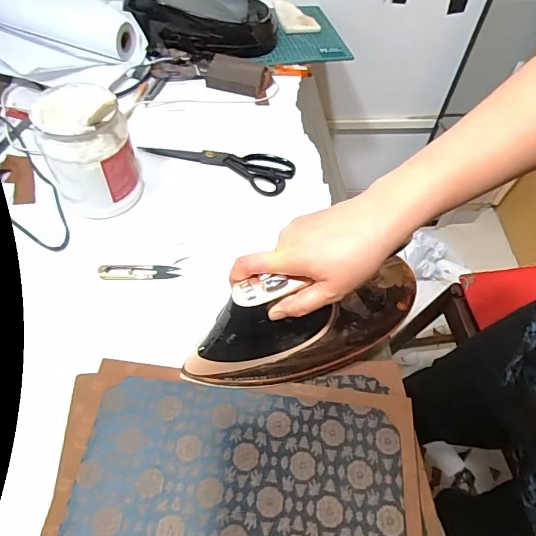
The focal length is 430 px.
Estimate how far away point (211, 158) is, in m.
0.71
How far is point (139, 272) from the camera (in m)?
0.57
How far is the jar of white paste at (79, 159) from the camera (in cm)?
58.6
